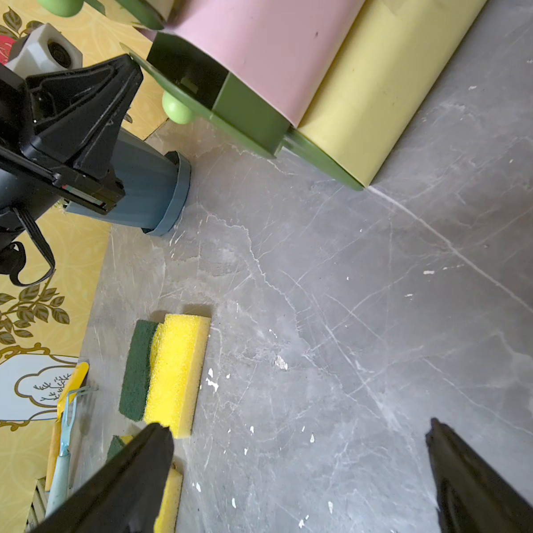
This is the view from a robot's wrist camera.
In which lateral direction, left or right, does the round light green knob seen at (173, 108) sit relative to the gripper? Tell me briefly.
Answer: Left, I think.
Is the pale sponge seen at (179, 345) on the left or right of the gripper as seen in the photo? Tell me briefly.
Answer: Left, I think.
Estimate how much forward motion is left before the fingertips come level with the round light green knob seen at (173, 108). Tell me briefly.
Answer: About 16.7 cm along the axis.
In the approach direction, what's the distance between the fingertips and the pale sponge seen at (179, 345)? Tell me briefly.
Answer: About 19.7 cm, forward only.
Is it an upward or downward move in the gripper's image to point at the round light green knob seen at (173, 108)? Answer in a sentence.
Answer: Shift up, then it points at the round light green knob seen at (173, 108).
